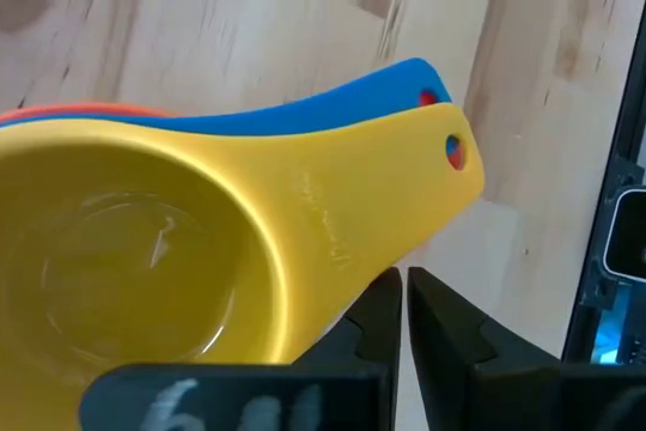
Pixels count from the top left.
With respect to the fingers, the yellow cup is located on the left.
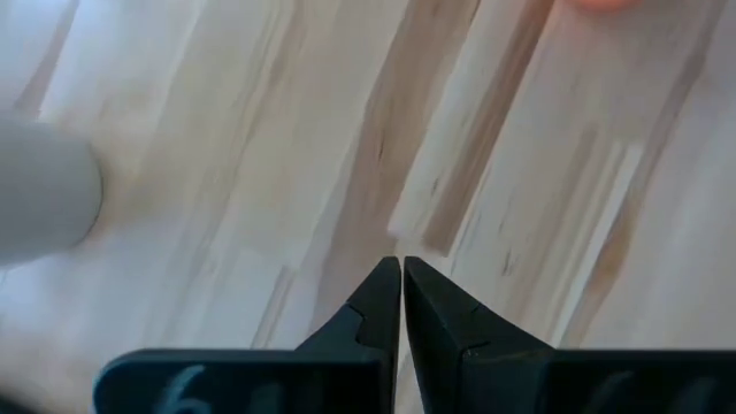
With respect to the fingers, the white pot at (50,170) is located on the left.
